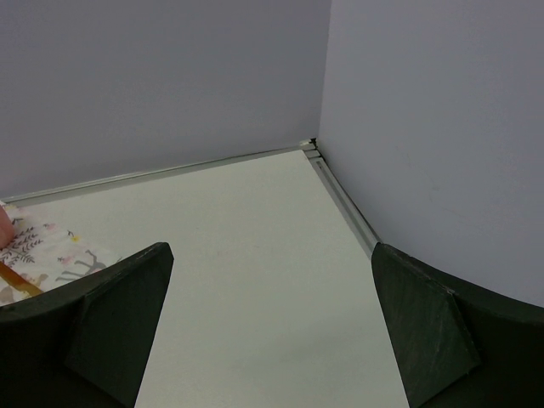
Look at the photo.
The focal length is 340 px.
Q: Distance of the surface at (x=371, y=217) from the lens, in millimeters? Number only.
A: 654
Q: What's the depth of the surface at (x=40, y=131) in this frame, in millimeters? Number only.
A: 624
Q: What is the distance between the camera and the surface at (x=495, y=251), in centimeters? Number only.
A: 38.6
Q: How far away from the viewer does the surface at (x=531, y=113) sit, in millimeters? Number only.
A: 309
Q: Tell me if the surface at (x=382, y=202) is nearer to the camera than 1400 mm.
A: yes
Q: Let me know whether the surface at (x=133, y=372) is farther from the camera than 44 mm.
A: yes
